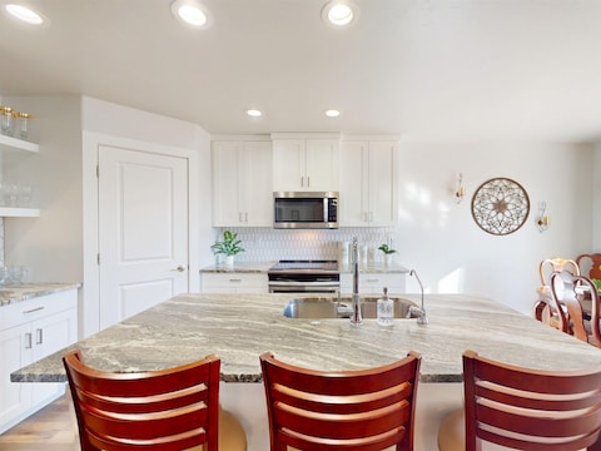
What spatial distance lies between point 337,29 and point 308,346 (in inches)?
61.2

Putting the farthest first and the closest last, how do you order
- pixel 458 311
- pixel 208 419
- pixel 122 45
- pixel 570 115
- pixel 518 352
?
pixel 570 115 > pixel 122 45 > pixel 458 311 > pixel 518 352 > pixel 208 419

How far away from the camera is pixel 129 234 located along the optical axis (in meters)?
3.01

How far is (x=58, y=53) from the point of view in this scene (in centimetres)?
205

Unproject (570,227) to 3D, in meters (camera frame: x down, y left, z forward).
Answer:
(0.02, -3.56, 3.79)

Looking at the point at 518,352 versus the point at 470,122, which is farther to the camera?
the point at 470,122

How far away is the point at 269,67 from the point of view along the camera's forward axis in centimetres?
208

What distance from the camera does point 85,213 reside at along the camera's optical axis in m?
2.75

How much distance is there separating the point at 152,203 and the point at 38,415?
1773mm

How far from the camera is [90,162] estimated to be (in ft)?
9.08

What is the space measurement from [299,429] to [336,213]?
9.26ft

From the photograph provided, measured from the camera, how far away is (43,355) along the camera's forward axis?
7.85 ft

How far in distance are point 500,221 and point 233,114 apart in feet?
11.5

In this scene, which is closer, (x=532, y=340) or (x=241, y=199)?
(x=532, y=340)

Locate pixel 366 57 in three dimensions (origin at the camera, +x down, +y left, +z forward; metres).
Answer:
(-1.03, -0.41, 1.89)

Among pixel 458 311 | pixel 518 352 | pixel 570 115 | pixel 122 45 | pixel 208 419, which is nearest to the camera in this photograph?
pixel 208 419

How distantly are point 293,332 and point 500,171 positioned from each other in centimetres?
384

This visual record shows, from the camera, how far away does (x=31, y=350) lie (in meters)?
2.30

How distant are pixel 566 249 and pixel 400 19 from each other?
3999mm

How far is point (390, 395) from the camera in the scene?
823 millimetres

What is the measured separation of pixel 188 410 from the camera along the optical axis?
898 millimetres

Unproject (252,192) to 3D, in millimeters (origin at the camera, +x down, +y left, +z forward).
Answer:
(-394, 545, 3800)
